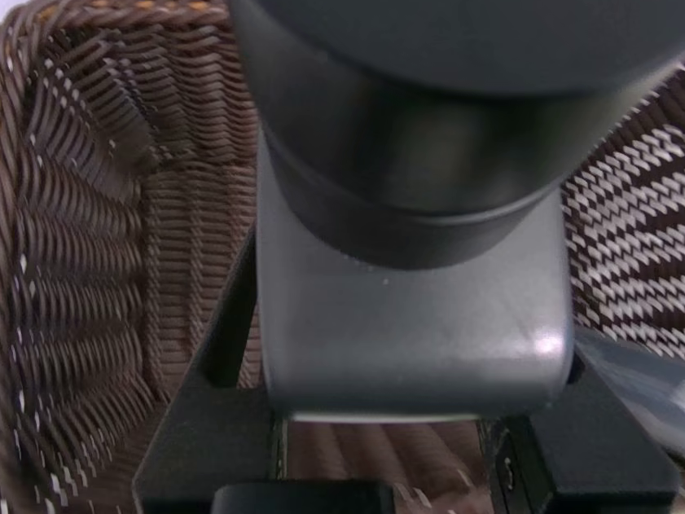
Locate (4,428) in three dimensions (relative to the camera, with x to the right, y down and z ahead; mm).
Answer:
(-109, 55, 165)

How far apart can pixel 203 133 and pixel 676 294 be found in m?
0.237

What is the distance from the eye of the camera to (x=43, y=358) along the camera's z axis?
0.625ft

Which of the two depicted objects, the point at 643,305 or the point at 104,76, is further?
the point at 643,305

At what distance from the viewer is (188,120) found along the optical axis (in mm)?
253

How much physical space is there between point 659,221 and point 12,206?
0.898ft

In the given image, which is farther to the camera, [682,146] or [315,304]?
[682,146]

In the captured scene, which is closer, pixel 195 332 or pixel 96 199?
pixel 96 199

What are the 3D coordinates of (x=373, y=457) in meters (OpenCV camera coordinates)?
(0.012, 0.079, 0.209)

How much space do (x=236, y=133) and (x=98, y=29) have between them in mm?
82

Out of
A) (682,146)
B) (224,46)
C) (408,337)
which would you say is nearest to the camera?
(408,337)

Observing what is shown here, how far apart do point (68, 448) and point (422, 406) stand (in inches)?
6.59

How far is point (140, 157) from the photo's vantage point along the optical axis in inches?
10.51

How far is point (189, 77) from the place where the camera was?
22.6cm

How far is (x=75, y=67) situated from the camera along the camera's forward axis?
20.5 centimetres

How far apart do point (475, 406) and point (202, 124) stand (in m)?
0.220

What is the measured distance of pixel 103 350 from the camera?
23.0 cm

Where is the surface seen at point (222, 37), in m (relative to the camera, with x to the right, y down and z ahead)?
(-0.048, -0.088, 0.206)

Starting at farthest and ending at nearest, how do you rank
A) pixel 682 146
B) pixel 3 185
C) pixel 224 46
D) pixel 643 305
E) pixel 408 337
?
1. pixel 643 305
2. pixel 682 146
3. pixel 224 46
4. pixel 3 185
5. pixel 408 337

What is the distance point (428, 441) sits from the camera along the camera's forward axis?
21.7 cm

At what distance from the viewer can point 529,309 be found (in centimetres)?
7.4

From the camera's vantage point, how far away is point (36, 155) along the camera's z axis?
19.8 cm

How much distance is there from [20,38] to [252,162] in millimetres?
125
